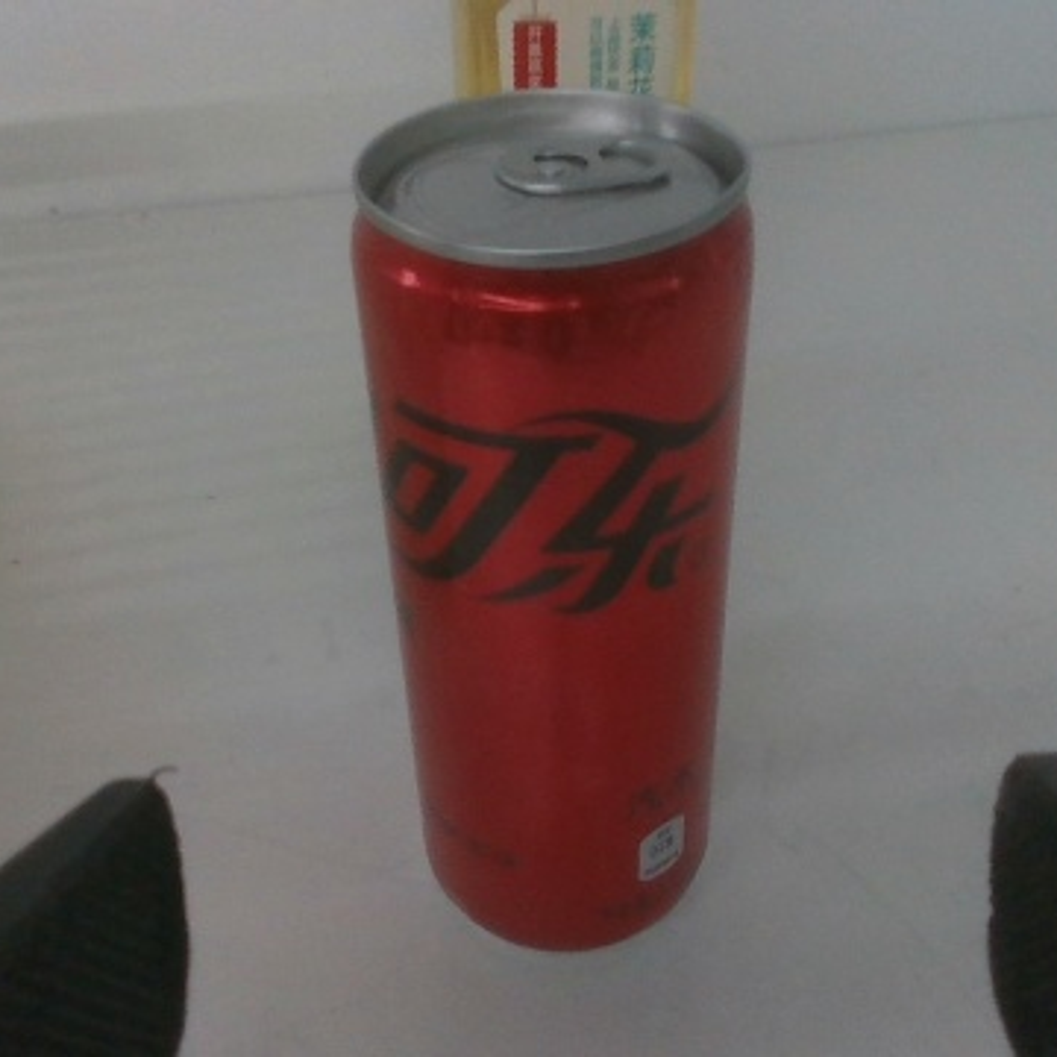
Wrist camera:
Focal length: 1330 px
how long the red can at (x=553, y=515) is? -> 0.151 meters.
